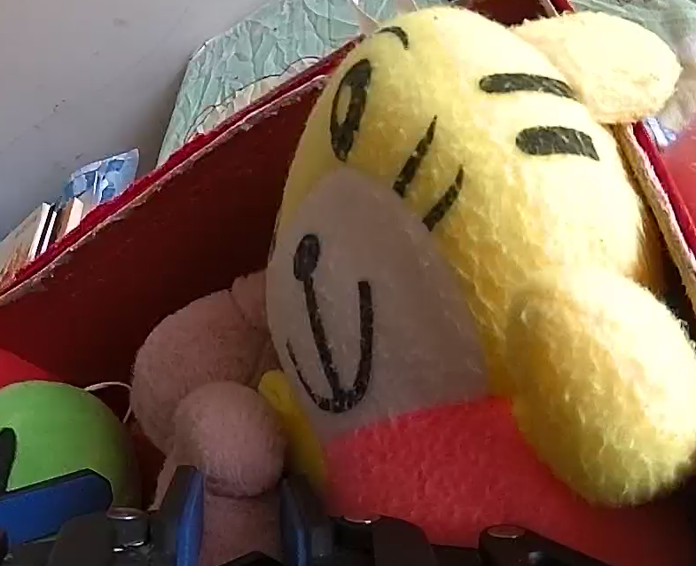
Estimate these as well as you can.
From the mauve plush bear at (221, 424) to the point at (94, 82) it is 600 mm.
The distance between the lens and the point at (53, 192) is 780 mm.
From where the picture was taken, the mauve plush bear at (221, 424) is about 161 mm away.
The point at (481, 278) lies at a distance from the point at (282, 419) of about 81 mm.
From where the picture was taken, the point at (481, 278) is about 105 mm away.
